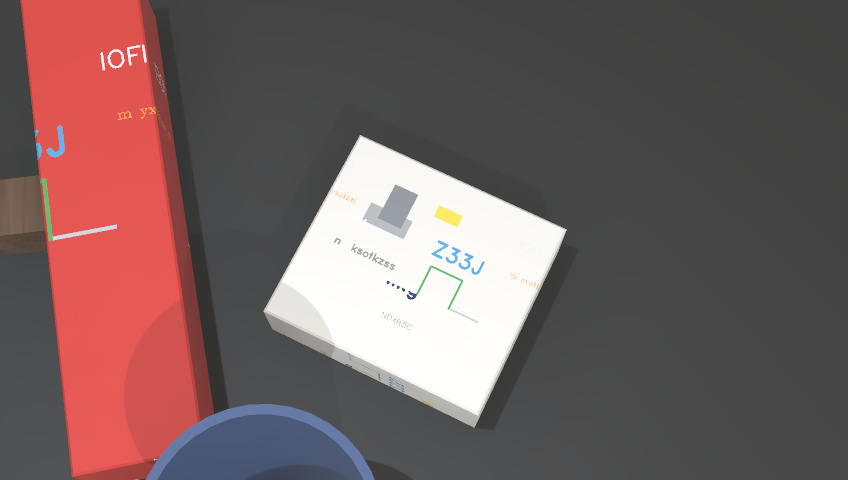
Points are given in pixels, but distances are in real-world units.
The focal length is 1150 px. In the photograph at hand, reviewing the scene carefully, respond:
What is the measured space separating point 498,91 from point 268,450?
181mm

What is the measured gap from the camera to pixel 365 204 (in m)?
0.42

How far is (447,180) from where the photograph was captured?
1.399ft

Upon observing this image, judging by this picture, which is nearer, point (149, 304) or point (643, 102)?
point (149, 304)

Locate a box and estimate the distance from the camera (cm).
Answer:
(415, 279), 41.5 cm

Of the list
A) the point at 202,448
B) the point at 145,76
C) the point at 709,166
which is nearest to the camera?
the point at 202,448

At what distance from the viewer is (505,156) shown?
1.511ft

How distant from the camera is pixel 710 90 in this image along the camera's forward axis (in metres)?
0.47

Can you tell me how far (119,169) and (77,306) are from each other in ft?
0.17

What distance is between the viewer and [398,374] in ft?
1.33

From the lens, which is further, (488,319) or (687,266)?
(687,266)

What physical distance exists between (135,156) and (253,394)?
0.322 ft

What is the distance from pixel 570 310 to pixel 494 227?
48mm

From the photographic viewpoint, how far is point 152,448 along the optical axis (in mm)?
388

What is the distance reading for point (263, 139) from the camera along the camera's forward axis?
1.517ft

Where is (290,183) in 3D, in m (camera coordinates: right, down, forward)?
(-0.053, -0.022, 0.457)

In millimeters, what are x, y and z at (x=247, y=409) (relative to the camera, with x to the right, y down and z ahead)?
(-51, 49, 332)

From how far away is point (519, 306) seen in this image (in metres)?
0.41
